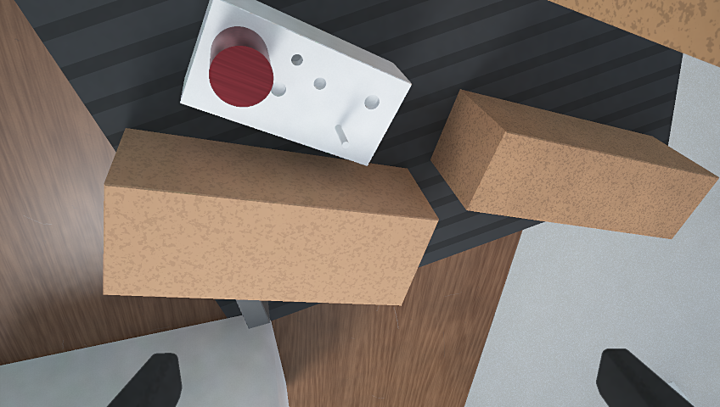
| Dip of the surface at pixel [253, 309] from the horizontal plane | 0 degrees |
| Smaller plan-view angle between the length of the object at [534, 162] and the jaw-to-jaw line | 17 degrees |
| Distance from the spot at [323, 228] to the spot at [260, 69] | 12 centimeters |
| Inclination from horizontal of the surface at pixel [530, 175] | 0 degrees |
